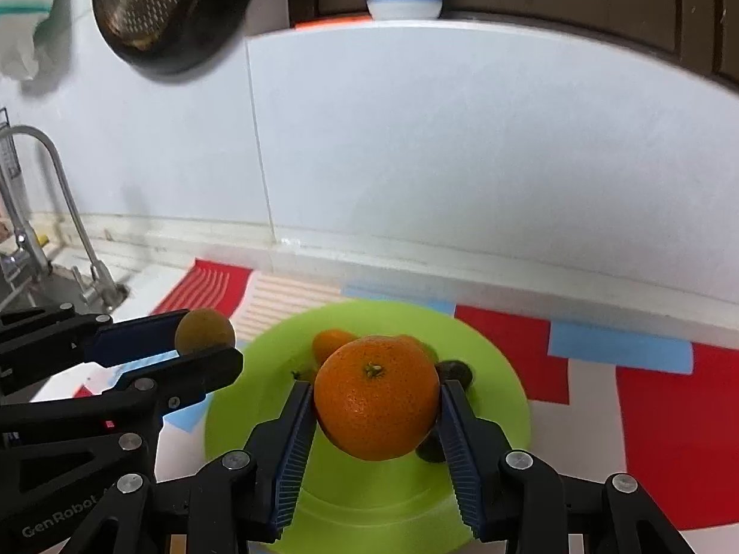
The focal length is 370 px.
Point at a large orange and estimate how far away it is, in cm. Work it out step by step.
Position in the image: (376, 391)
Endpoints: (314, 398), (438, 398)
Size in the image = 438 - 314 = 124 px
Real size ~ 3.7 cm
Distance from the camera = focal length * real size / size in the image = 370 * 3.7 / 124 = 11.0 cm
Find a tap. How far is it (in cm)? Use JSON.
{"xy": [103, 283], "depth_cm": 35.9}
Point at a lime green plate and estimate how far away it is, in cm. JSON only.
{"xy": [362, 518], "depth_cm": 18.4}
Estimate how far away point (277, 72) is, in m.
0.254
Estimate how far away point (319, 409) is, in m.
0.108
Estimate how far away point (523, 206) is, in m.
0.266
